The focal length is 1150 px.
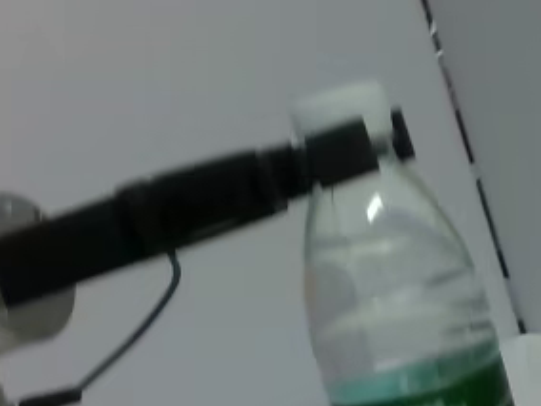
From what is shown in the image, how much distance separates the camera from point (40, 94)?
78.5 centimetres

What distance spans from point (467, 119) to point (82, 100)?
28.4cm

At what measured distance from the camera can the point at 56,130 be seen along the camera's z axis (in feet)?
2.587

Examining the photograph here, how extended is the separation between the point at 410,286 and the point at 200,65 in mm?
456

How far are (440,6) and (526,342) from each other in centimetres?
26.5

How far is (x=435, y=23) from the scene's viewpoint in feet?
2.825

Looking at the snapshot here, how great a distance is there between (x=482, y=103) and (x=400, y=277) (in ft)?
1.561

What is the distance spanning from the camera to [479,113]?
0.850 meters

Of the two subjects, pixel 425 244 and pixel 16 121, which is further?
pixel 16 121

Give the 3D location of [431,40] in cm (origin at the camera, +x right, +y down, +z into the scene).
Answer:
(12.1, -12.3, 86.6)

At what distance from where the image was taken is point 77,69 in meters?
0.791

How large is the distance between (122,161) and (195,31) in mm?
103

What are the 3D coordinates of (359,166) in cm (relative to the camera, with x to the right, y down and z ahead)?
(3.0, -1.3, 39.8)

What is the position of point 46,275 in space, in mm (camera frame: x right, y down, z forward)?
(-75, 25, 401)

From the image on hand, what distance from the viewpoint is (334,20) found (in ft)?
2.765

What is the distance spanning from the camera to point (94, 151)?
797 mm

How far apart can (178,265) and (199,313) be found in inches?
1.61

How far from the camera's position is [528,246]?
2.792 ft

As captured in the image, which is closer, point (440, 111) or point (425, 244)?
point (425, 244)

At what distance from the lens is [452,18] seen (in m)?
0.837

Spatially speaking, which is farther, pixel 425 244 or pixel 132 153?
pixel 132 153
